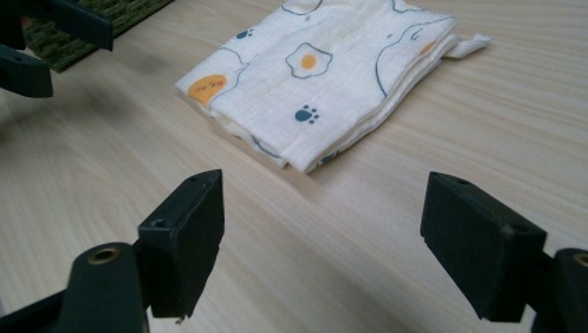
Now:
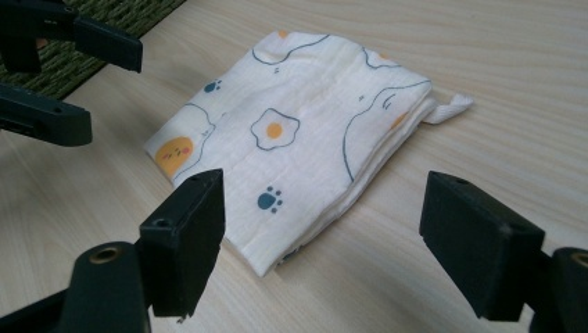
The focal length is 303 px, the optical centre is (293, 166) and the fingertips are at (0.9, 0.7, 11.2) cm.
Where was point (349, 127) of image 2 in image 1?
[380, 55]
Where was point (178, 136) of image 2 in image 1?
[211, 74]
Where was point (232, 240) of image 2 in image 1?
[272, 144]
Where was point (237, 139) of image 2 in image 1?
[273, 69]
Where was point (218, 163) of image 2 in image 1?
[254, 87]
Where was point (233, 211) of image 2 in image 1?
[271, 123]
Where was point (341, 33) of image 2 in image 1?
out of view
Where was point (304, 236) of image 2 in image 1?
[341, 141]
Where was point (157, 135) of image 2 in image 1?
[189, 75]
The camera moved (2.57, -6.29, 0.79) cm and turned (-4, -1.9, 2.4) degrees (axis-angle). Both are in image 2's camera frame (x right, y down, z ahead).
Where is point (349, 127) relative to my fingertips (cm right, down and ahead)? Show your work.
Match in image 1: (380, 55)
Lens distortion: small
With the camera's turn undone = (380, 55) rotated by (4, 1.9, -2.4) degrees = (388, 25)
Disparity in y = 25 - 127 = -102 px
Pixels from centre = 25 - 166 = -141 px
Depth = (focal length * move down - pixels from centre * move ahead) / disparity = (303 * (-6.29) - (-141) * 0.79) / (-102) = (-1905.87 - (-111.39)) / (-102) = -1794.48 / (-102) = 17.6 cm
Right of the camera = (x - centre x) * depth / focal length = (349 - 293) * 17.6 / 303 = 3.3 cm
Down from the camera = (y - centre y) * depth / focal length = (127 - 166) * 17.6 / 303 = -2.3 cm
Offset = (right, down, depth) - fingertips = (3.3, -2.3, 17.6) - (0.9, 0.7, 11.2) = (2.4, -3.0, 6.4) cm
Between the fingers? no
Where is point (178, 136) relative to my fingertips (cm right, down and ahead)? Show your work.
Match in image 1: (211, 74)
Lens distortion: small
With the camera's turn undone = (211, 74) rotated by (4, 1.9, -2.4) degrees = (216, 55)
Disparity in y = 55 - 136 = -81 px
Pixels from centre = 55 - 166 = -111 px
Depth = (focal length * move down - pixels from centre * move ahead) / disparity = (303 * (-6.29) - (-111) * 0.79) / (-81) = (-1905.87 - (-87.69)) / (-81) = -1818.18 / (-81) = 22.4 cm
Right of the camera = (x - centre x) * depth / focal length = (178 - 293) * 22.4 / 303 = -8.5 cm
Down from the camera = (y - centre y) * depth / focal length = (136 - 166) * 22.4 / 303 = -2.2 cm
Offset = (right, down, depth) - fingertips = (-8.5, -2.2, 22.4) - (0.9, 0.7, 11.2) = (-9.4, -2.9, 11.2) cm
Between the fingers? no
